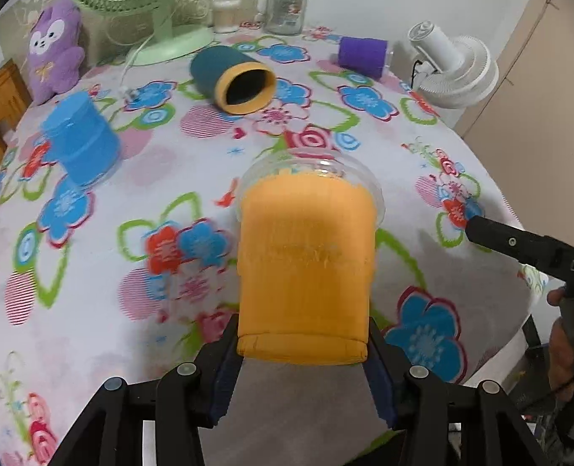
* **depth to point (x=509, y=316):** 174 mm
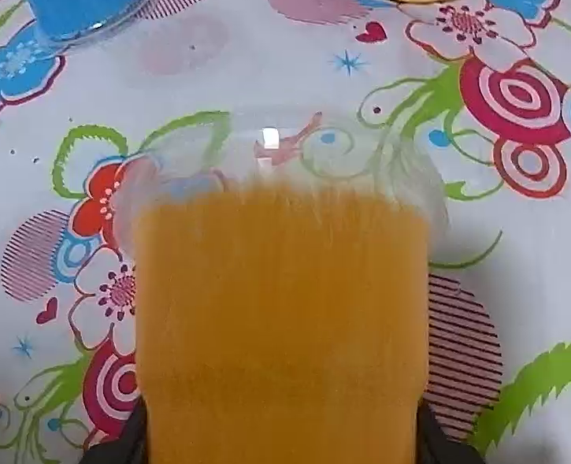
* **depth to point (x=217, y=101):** 196 mm
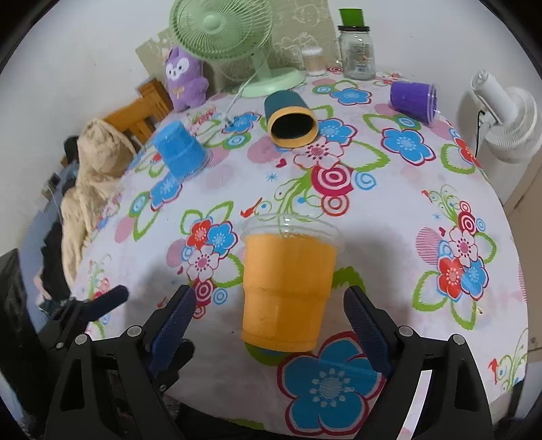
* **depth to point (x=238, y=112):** 389 mm
